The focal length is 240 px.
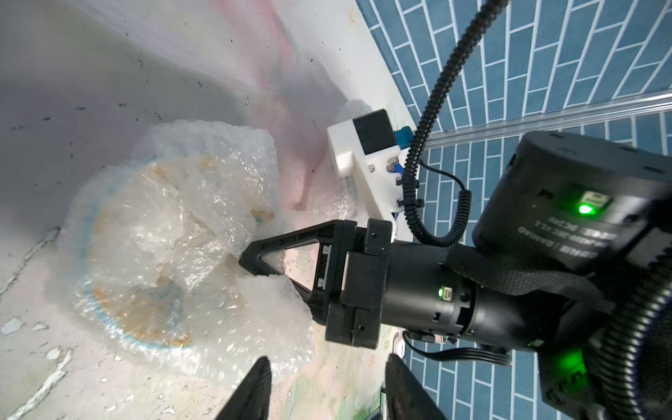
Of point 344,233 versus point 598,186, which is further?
point 344,233

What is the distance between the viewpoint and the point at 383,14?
1.487ft

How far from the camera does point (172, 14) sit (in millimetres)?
181

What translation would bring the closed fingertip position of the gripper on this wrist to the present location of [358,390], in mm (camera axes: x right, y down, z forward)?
(58, 261, 372)

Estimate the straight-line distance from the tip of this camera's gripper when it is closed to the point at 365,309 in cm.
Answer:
3.4

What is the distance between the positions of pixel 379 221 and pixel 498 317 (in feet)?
0.267

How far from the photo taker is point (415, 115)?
71.0 centimetres

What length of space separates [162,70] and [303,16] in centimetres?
20.1

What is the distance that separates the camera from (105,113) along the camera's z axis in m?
0.153

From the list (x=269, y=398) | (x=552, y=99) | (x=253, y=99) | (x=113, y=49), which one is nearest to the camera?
(x=269, y=398)

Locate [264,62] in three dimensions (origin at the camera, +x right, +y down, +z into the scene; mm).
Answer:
(-70, -159, 251)

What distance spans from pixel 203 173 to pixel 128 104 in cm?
8.0

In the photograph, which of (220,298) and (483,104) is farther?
(483,104)

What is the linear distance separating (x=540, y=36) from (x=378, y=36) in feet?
0.995

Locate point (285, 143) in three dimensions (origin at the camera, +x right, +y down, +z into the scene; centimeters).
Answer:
(-5.3, -8.7, 28.0)

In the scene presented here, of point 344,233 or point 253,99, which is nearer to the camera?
point 344,233

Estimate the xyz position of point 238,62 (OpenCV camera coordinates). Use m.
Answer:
(-0.088, -0.144, 0.227)

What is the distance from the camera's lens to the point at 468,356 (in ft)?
0.479

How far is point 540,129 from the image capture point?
2.121 feet

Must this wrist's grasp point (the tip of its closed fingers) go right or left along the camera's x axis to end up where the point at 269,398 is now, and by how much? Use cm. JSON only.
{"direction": "left", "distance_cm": 2.2}

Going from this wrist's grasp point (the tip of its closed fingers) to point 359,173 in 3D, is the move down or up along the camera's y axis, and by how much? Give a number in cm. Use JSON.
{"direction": "up", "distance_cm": 8.5}

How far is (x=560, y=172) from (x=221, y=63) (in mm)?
255

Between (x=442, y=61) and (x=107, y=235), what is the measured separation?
654 millimetres

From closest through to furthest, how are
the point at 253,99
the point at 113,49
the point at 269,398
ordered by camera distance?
1. the point at 269,398
2. the point at 113,49
3. the point at 253,99

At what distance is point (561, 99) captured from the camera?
1.899 feet

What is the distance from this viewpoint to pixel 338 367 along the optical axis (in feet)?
1.324

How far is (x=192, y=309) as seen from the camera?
5.93 inches
